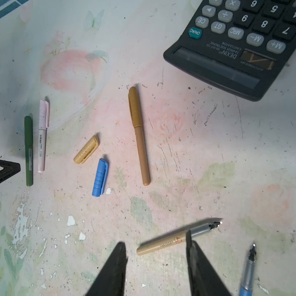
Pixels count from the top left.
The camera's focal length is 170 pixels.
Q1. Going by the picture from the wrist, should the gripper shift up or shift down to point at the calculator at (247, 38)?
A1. up

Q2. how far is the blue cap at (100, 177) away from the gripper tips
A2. approx. 19.5 centimetres

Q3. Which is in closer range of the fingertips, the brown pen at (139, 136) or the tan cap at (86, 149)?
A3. the brown pen

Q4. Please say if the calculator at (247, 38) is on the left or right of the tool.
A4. right

